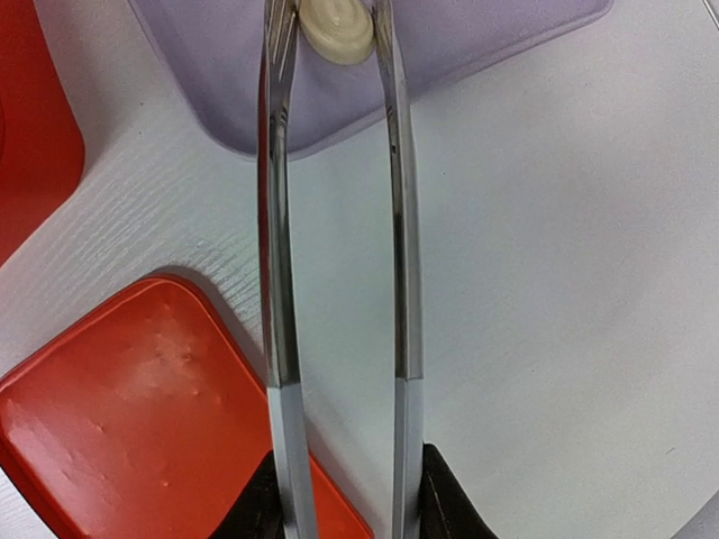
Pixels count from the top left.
The scene depth at the surface at <175, 66> is 12.9 cm.
The scene depth at the surface at <220, 226> is 14.7 cm.
The scene depth at the surface at <175, 227> is 14.6 cm.
The scene depth at the surface at <655, 418> is 18.1 cm.
The scene depth at the surface at <361, 33> is 12.8 cm.
